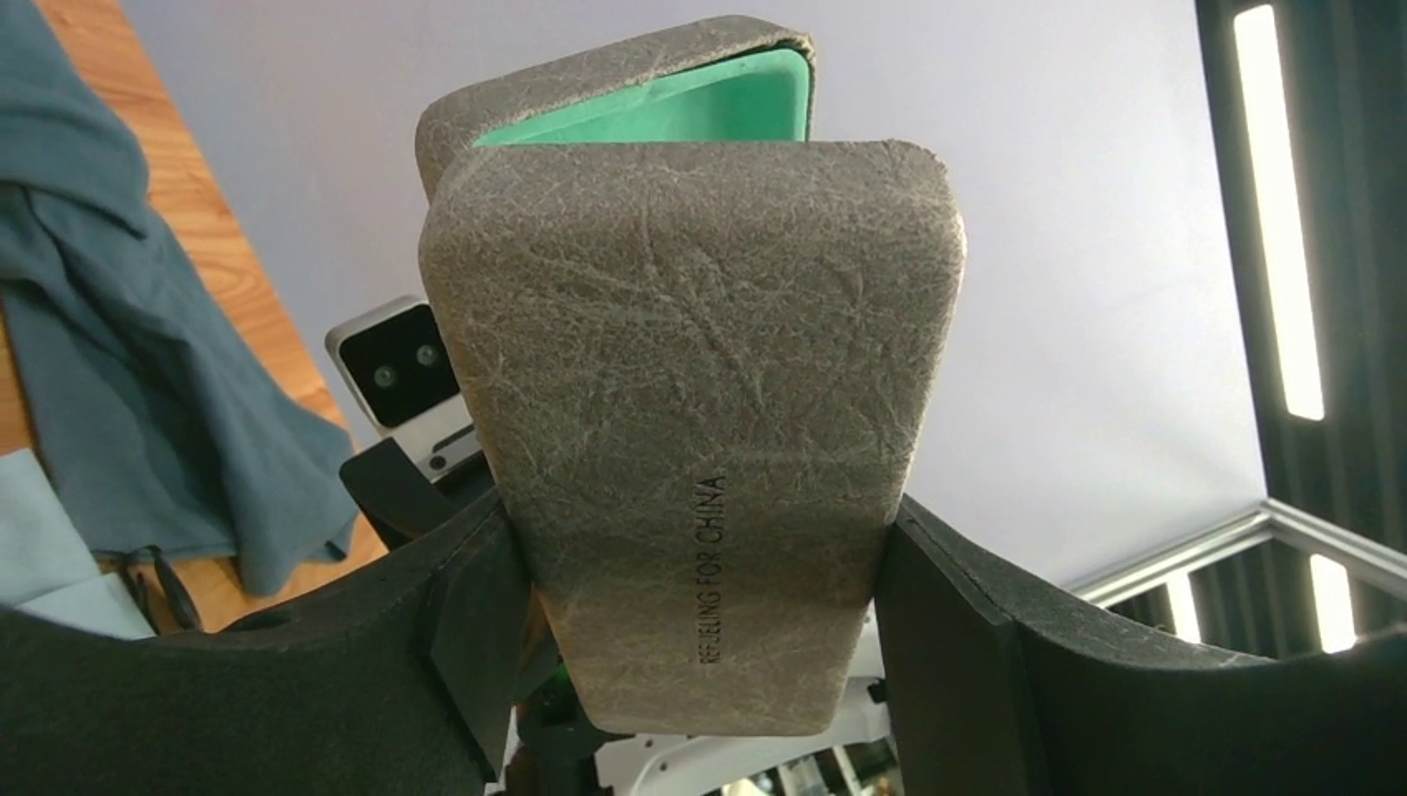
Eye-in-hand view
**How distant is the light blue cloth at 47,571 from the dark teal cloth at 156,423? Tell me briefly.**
~0.119 m

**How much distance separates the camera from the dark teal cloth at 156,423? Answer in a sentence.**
I'd estimate 0.400 m.

